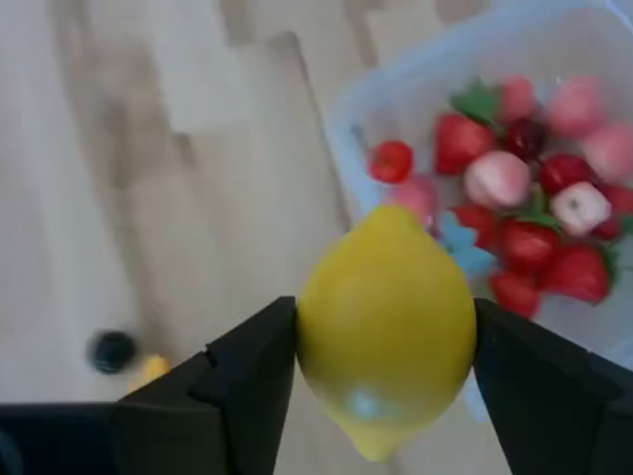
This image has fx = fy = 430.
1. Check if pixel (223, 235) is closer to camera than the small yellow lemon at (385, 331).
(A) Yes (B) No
(B) No
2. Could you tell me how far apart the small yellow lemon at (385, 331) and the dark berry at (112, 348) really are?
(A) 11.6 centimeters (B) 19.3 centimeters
(B) 19.3 centimeters
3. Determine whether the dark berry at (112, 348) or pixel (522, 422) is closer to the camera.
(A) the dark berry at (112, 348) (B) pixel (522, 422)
(B) pixel (522, 422)
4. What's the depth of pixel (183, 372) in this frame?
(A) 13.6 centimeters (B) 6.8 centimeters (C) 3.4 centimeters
(B) 6.8 centimeters
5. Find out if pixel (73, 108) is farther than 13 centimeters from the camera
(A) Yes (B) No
(A) Yes
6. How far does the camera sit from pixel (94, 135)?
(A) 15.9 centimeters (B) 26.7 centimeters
(B) 26.7 centimeters
